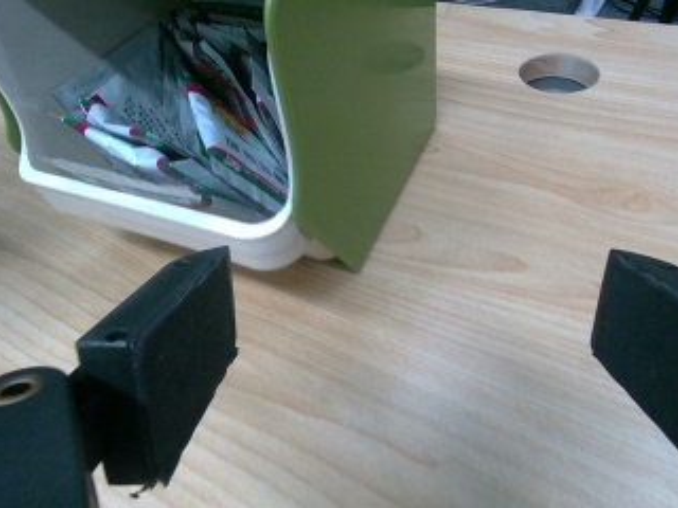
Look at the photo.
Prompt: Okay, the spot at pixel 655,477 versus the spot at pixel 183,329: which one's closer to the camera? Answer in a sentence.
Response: Between the spot at pixel 655,477 and the spot at pixel 183,329, the one closer to the camera is the spot at pixel 183,329.

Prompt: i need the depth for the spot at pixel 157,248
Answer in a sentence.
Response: The range from the camera to the spot at pixel 157,248 is 24.4 cm.

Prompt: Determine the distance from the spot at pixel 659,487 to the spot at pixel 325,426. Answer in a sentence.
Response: The spot at pixel 325,426 lies at a distance from the spot at pixel 659,487 of about 11.1 cm.

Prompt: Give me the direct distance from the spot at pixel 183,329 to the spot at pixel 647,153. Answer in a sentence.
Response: A string stretched from the spot at pixel 183,329 to the spot at pixel 647,153 would measure 25.5 cm.

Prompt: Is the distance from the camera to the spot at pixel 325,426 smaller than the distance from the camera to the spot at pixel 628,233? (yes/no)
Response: Yes

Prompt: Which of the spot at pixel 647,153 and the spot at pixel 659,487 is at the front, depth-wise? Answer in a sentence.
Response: Weighing the spot at pixel 647,153 against the spot at pixel 659,487 for camera distance, the nearer is the spot at pixel 659,487.

